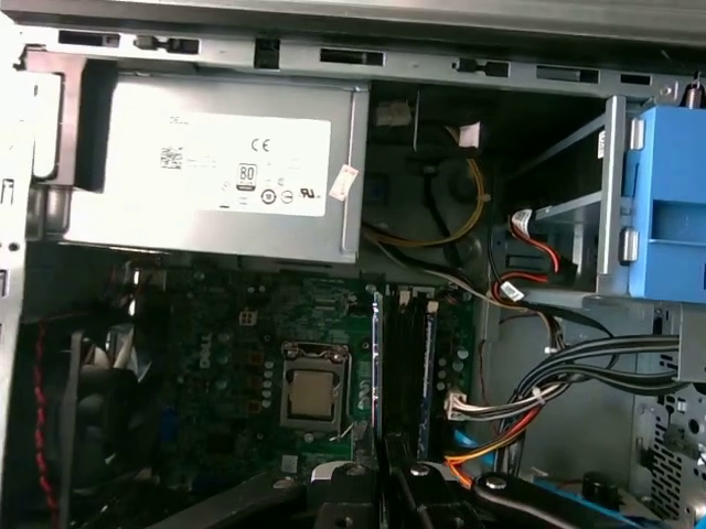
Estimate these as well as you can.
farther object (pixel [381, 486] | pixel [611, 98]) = Pixel [611, 98].
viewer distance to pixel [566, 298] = 8in.
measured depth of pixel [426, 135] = 8in.
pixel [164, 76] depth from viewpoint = 8in.
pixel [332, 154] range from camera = 8in.
